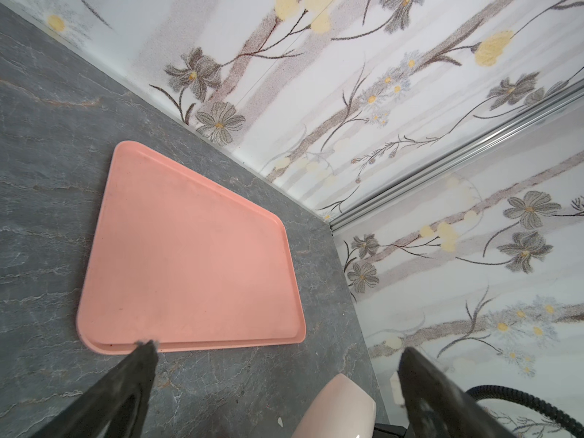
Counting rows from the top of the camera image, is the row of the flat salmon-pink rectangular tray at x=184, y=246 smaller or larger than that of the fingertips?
The row number is smaller for the flat salmon-pink rectangular tray at x=184, y=246.
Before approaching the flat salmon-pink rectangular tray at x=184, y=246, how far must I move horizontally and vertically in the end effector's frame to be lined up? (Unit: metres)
Shift 0.132 m left and 0.110 m down.
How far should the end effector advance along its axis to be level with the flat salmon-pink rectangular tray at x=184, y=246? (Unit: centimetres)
Approx. 24.1 cm.
